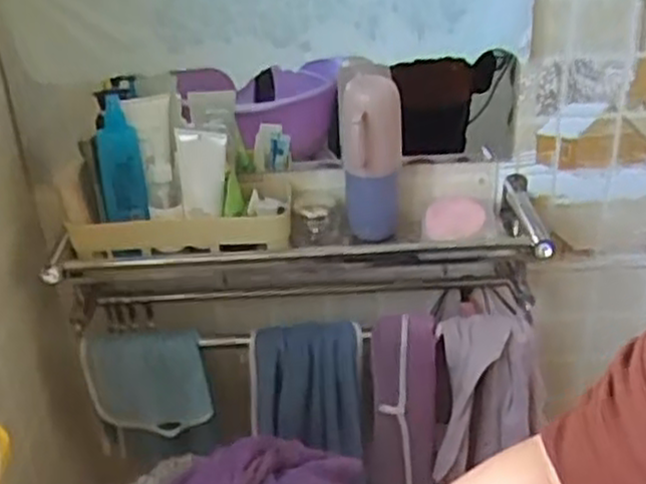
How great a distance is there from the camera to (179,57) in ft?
2.94

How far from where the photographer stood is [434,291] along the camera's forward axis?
1.02 metres

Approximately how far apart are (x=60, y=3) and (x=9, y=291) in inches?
12.53

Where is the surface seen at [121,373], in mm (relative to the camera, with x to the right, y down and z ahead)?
(-230, 151, 914)

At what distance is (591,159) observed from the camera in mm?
992

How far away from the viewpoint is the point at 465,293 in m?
1.03

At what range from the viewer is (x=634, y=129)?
97.5cm

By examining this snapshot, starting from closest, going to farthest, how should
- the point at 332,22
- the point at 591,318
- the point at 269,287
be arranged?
the point at 332,22, the point at 269,287, the point at 591,318

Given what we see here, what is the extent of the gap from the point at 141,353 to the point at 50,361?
140 millimetres

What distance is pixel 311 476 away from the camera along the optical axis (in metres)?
0.76

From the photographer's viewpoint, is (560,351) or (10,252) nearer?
(10,252)

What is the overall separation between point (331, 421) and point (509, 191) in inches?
14.53

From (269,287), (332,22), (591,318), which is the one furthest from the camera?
(591,318)

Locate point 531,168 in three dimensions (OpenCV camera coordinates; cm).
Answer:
(26.2, -9.2, 99.4)

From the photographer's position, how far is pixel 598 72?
3.073ft

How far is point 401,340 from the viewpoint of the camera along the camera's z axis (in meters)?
0.94

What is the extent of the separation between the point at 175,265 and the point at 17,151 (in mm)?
220

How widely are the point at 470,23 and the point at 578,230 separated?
31.4cm

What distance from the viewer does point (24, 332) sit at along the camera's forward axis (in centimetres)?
92.8

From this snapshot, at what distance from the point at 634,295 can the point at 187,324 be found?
2.049 feet

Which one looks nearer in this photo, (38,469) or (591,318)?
(38,469)

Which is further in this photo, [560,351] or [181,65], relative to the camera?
[560,351]

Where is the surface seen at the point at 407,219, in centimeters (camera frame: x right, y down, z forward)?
(10.7, -2.8, 99.5)
